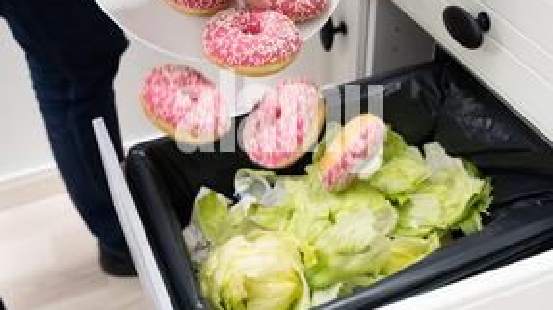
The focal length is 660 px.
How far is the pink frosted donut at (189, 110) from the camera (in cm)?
64.5
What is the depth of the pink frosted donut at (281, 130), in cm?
67.1
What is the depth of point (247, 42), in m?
0.644
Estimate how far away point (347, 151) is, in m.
0.720
